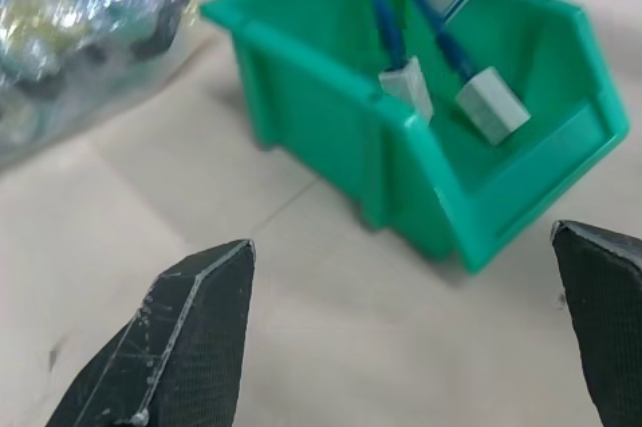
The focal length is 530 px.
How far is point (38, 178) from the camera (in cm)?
28.3
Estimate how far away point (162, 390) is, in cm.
6.1
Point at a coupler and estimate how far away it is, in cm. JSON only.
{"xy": [487, 109], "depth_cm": 26.2}
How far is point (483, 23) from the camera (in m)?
0.253
